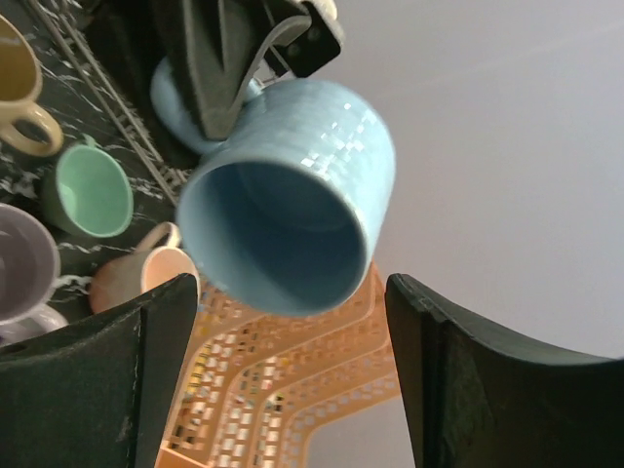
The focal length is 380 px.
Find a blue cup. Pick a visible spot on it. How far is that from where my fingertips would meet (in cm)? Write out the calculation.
Where the fingertips would meet: pixel (291, 280), depth: about 14.9 cm
Blue cup: pixel (283, 207), depth: about 22.2 cm
Forward = object depth - fingertip depth = 22.2 - 14.9 = 7.3 cm
Right of the fingertips: about -0.9 cm
Down from the fingertips: about -3.4 cm
Distance = sqrt(forward^2 + right^2 + down^2) = sqrt(7.3^2 + (-0.9)^2 + (-3.4)^2) = 8.1 cm
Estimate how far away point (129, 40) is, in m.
0.15
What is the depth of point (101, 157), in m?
0.41
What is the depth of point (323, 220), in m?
0.22
